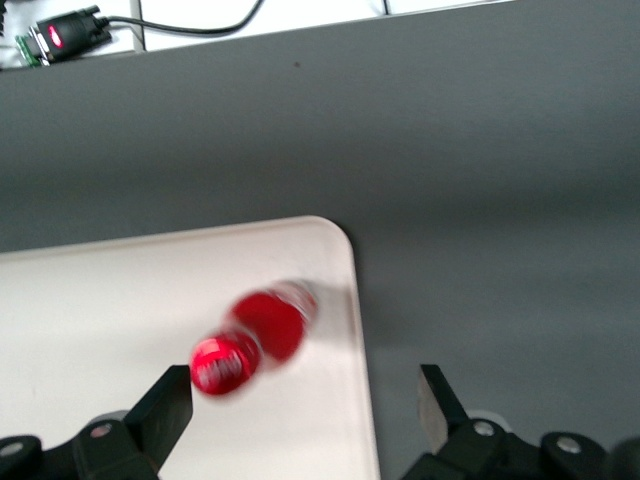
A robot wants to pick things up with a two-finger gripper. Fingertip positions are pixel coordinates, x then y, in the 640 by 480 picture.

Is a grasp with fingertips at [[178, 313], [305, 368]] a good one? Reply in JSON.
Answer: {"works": true}

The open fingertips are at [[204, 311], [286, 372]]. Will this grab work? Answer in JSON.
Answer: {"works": true}

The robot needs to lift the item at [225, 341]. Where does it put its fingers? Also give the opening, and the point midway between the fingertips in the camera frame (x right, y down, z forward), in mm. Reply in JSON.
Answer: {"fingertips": [[218, 304], [284, 374]], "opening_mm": 53, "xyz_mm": [-41, 55, 215]}

